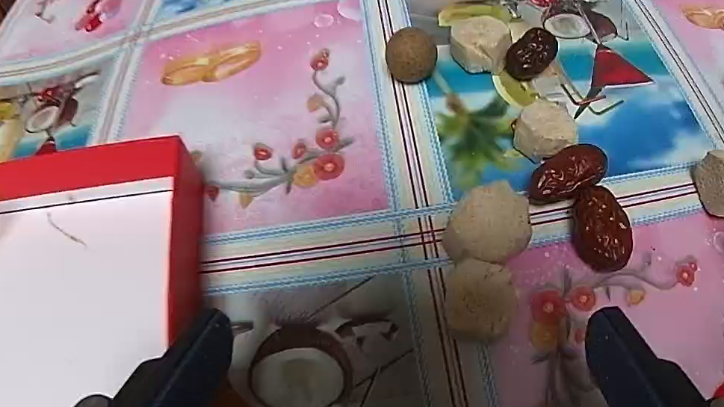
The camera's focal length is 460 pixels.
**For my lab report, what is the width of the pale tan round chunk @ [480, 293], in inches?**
Looks like 0.8 in.

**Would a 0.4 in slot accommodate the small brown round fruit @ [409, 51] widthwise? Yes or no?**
No.

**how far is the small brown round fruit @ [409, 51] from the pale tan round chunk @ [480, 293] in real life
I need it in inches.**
Around 4.0 in, point to point.

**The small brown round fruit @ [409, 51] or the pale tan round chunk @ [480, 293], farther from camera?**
The farther one is the small brown round fruit.

